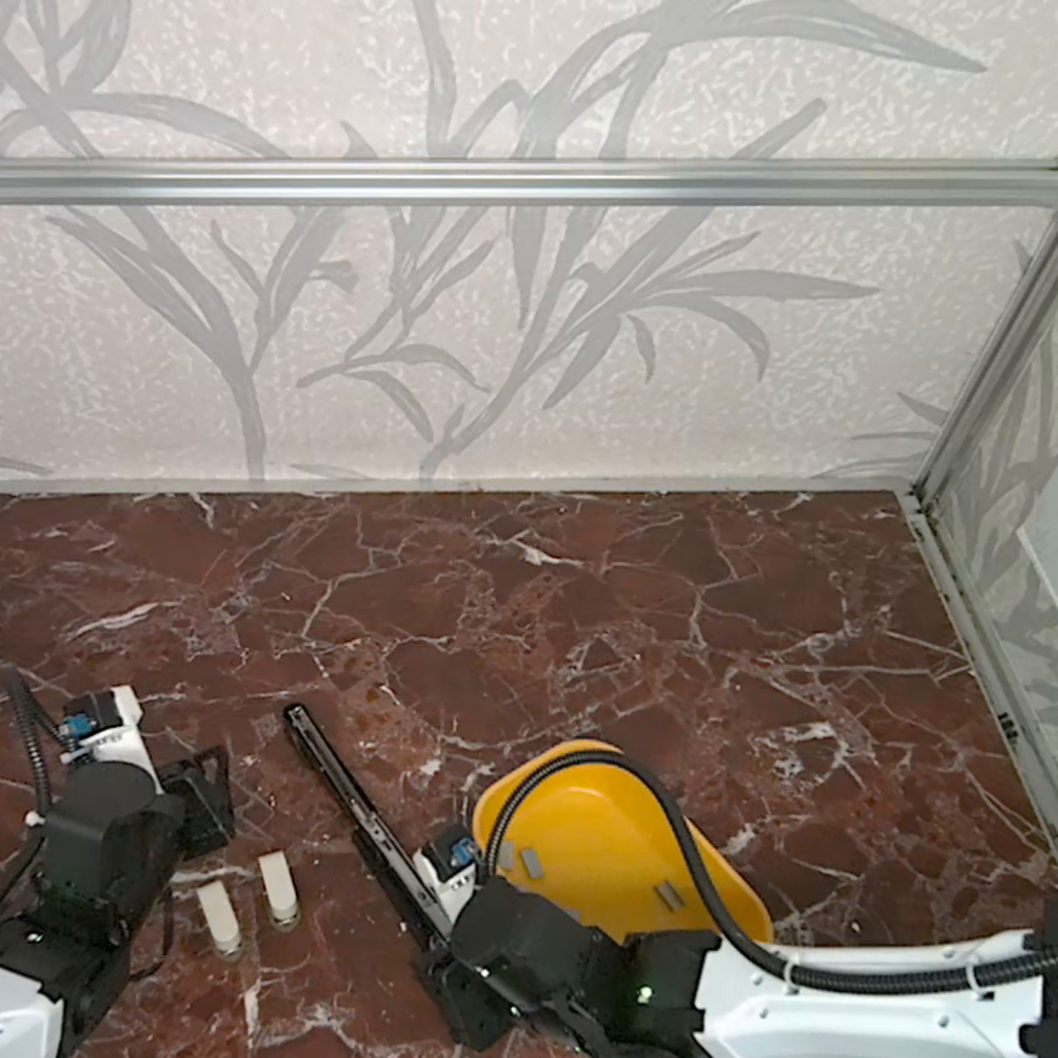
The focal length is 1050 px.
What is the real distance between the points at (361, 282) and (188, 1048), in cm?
72.9
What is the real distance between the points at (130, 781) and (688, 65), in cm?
75.1
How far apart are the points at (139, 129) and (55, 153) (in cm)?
8.3
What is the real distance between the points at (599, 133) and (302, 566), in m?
0.529
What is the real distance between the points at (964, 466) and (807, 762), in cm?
45.8
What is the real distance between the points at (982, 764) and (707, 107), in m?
0.671
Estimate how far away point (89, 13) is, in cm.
87.2
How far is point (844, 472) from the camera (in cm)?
128.4
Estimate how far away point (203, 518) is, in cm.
122.0
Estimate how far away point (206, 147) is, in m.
0.962
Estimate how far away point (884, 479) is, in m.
1.279
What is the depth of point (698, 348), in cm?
114.5
